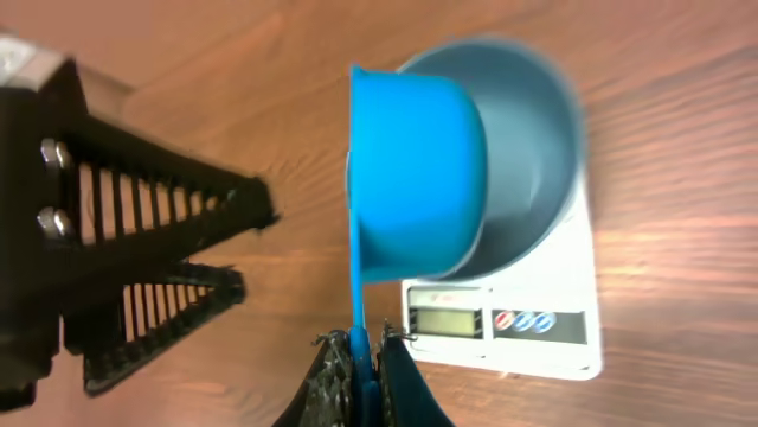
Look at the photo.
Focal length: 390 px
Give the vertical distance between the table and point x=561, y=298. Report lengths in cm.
1.9 centimetres
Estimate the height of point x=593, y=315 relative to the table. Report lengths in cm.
1.8 centimetres
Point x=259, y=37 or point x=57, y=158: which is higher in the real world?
point x=57, y=158
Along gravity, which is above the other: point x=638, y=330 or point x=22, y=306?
point x=22, y=306
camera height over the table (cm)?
33.2 centimetres
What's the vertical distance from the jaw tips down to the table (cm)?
24.7 centimetres
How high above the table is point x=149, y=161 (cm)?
27.5 centimetres
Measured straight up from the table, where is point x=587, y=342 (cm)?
1.7 centimetres
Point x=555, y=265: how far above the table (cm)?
2.1 centimetres
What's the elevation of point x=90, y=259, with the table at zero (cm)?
29.0 centimetres
